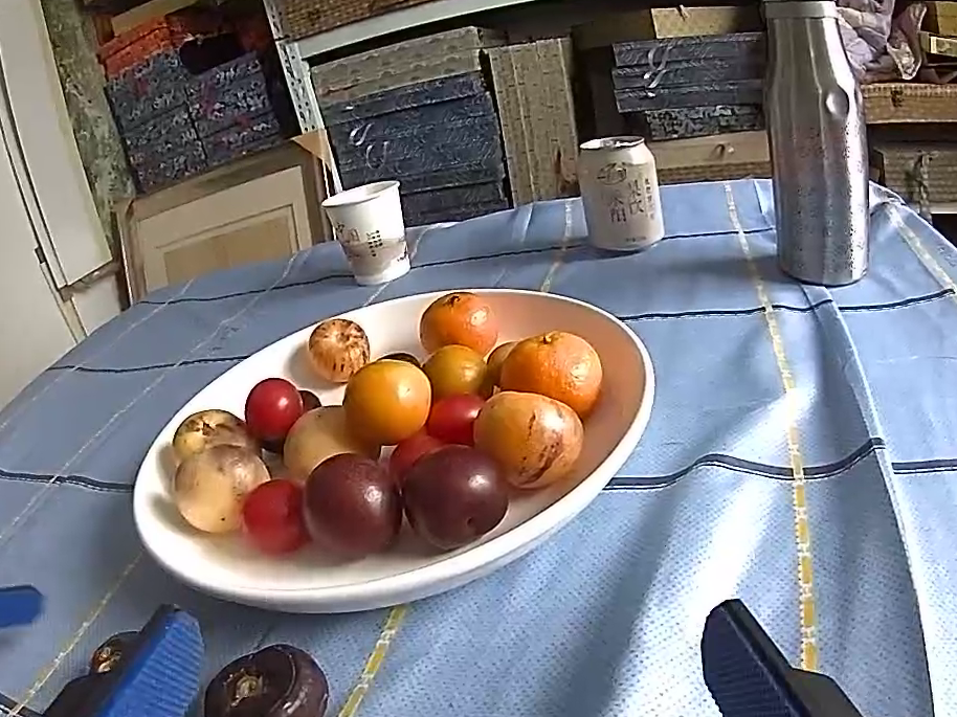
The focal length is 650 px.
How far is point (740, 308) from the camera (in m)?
0.380
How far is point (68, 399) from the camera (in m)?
0.523
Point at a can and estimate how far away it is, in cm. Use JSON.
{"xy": [616, 167], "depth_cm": 46.2}
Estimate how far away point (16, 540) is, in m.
0.347
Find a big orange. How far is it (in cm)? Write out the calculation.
Position in the image: (557, 365)
Opposite edges: (511, 351), (601, 384)
Apparent size = √((601 - 511)² + (384 - 351)²) = 96 px
Real size ≈ 4.3 cm
Depth = focal length × real size / apparent size = 650 × 4.3 / 96 = 29.1 cm
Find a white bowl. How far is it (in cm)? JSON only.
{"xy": [307, 568], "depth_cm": 25.4}
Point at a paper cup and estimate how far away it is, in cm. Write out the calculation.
Position in the image: (365, 215)
Opposite edges: (339, 242), (403, 226)
Apparent size = √((403 - 339)² + (242 - 226)²) = 66 px
Real size ≈ 5.9 cm
Depth = focal length × real size / apparent size = 650 × 5.9 / 66 = 58.1 cm
